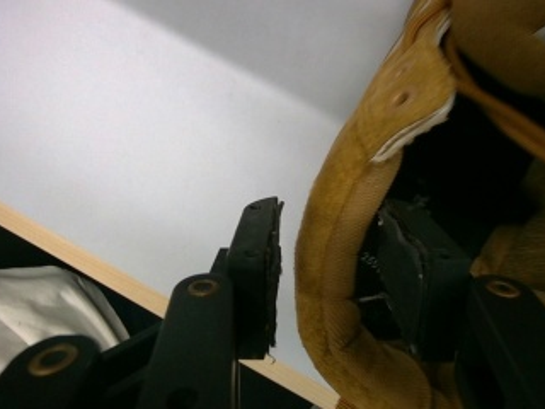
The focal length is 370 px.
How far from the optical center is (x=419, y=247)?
0.260ft

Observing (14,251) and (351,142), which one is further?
(14,251)

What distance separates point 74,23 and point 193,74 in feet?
0.29

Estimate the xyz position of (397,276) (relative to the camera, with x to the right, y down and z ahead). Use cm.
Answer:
(3.0, 1.8, 8.8)

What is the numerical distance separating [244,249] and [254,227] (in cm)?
1.2

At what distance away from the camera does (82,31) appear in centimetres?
25.5

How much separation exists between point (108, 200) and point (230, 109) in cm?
10.7

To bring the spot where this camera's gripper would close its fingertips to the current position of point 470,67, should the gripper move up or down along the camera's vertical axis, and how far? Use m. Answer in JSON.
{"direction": "up", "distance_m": 0.055}

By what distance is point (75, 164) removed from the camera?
10.47 inches

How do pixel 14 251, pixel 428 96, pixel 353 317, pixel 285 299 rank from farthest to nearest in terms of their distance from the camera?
pixel 14 251
pixel 285 299
pixel 353 317
pixel 428 96

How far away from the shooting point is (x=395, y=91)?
95 mm

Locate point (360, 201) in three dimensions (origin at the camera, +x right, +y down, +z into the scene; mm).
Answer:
(24, -1, 98)

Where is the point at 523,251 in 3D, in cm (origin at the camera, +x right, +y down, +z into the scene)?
(9.7, 1.8, 13.6)

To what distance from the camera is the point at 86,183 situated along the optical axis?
0.27m

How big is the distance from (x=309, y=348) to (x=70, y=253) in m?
0.23

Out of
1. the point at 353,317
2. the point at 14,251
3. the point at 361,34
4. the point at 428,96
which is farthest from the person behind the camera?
the point at 14,251

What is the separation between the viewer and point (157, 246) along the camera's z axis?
263 mm

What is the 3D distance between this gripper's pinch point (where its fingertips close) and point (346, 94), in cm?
14.6

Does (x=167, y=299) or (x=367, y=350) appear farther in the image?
(x=167, y=299)

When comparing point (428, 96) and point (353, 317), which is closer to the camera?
point (428, 96)

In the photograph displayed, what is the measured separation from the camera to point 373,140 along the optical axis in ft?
0.30

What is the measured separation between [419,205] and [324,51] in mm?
114

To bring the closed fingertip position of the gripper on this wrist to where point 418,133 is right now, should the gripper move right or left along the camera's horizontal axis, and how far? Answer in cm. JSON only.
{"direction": "right", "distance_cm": 1.8}

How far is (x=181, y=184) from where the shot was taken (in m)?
0.26

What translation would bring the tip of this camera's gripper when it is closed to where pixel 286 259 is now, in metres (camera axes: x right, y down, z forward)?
(-0.006, 0.031, 0.138)

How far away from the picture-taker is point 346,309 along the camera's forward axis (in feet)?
0.35
